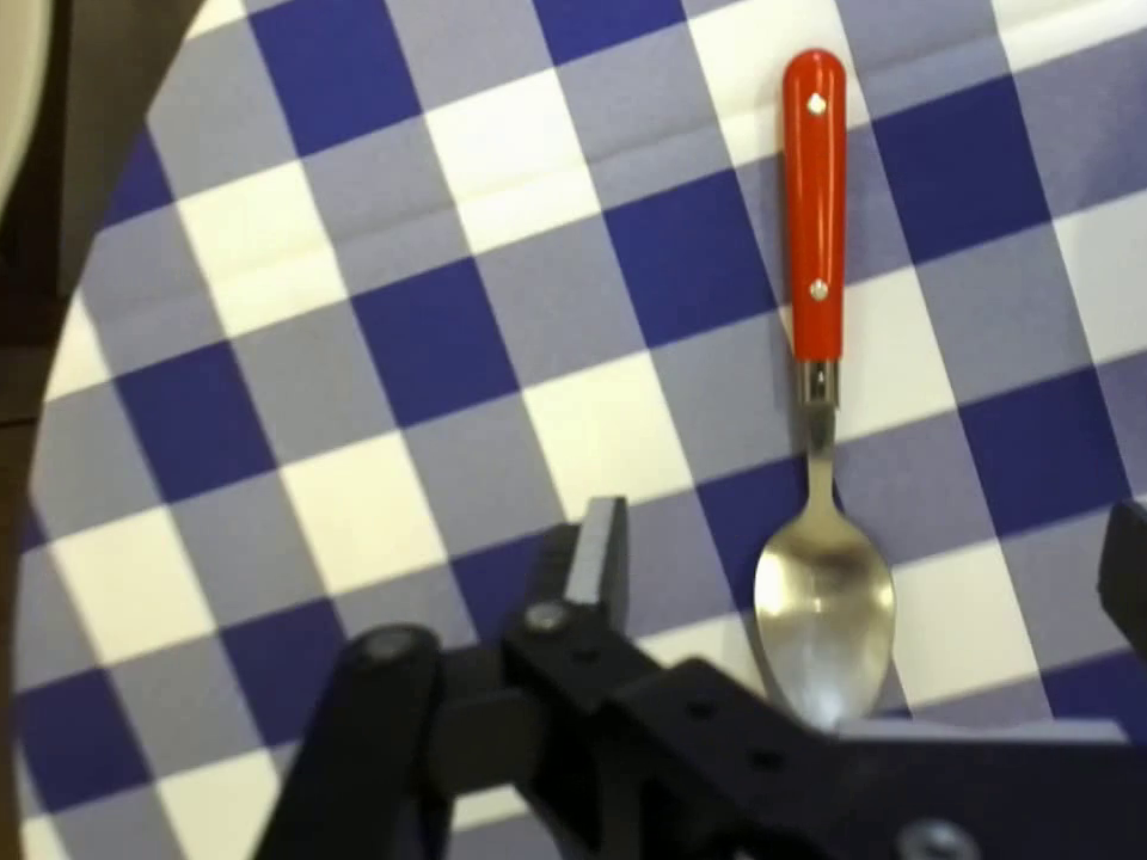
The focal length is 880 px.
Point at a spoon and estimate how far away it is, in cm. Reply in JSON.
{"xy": [821, 571], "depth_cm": 26.2}
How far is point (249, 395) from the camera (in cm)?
27.1
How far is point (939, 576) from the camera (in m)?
0.26
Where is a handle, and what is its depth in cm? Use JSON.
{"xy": [816, 73], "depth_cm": 23.8}
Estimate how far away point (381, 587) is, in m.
0.28
